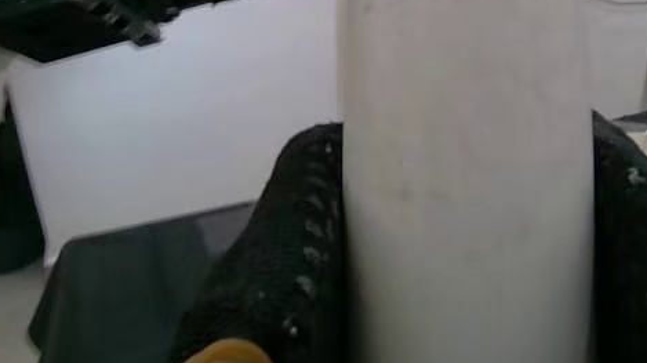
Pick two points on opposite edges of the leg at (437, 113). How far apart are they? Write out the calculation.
Real span ≈ 3.1 cm
Opposite edges: (343, 116), (589, 110)
Span in pixels = √((589 − 343)² + (116 − 110)²) = 246 px
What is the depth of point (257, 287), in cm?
5.8
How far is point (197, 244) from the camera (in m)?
0.432
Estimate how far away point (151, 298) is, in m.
0.375
